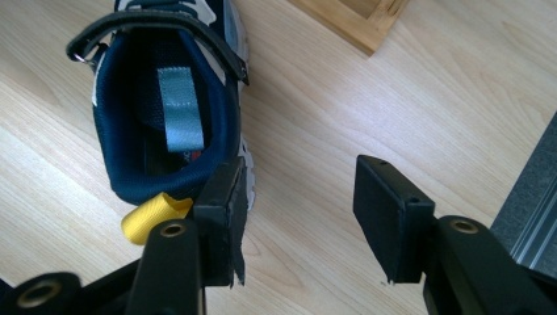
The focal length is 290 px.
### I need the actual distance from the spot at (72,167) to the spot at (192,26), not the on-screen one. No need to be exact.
0.15 m

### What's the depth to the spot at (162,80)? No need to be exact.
0.17 m

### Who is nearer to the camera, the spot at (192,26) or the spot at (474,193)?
The spot at (192,26)

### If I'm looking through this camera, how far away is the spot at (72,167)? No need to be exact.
0.22 m

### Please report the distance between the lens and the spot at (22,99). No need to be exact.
0.22 m

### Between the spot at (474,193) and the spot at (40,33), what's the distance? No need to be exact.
0.38 m

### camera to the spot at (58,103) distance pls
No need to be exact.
0.22 m

